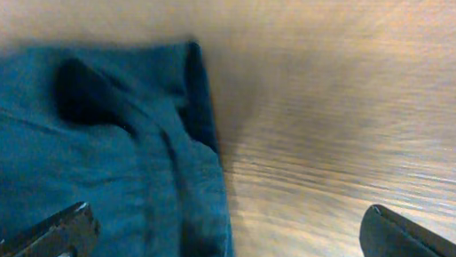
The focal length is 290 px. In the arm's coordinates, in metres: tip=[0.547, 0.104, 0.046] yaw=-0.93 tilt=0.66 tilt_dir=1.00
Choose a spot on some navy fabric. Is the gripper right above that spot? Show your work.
Navy fabric: at (80, 122)
Going straight down, the gripper lands at: (256, 200)
Error right in the image ≈ -0.111 m
Error up in the image ≈ 0.043 m
Image right, in the arm's axes = (cos(yaw), sin(yaw)) = (cos(-0.93), sin(-0.93)) = (0.598, -0.802)
Image up, in the arm's axes = (-sin(yaw), cos(yaw)) = (0.802, 0.598)
Move = error right × image right + error up × image up = -0.111 × (0.598, -0.802) + 0.043 × (0.802, 0.598) = (-0.032, 0.115) m
Goal = tip + move = (0.547, 0.104) + (-0.032, 0.115) = (0.515, 0.219) m
Distance to move = √((-0.032)² + 0.115²) = 0.119 m
Lined up (within 0.02 m)? 0.119 ≥ 0.02, so no
